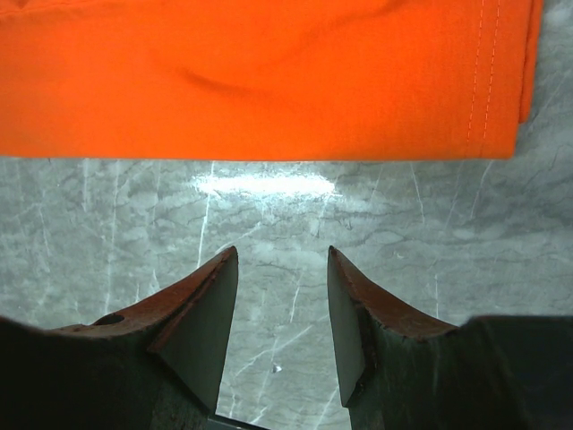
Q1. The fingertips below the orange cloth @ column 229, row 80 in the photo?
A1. Yes.

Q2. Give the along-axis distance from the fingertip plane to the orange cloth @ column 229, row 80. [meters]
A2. 0.092 metres in the pointing direction.

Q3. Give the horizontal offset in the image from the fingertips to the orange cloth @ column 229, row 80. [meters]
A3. Roughly 0.029 metres left.

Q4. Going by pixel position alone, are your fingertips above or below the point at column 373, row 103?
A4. In the photo, the fingertips are below the point at column 373, row 103.

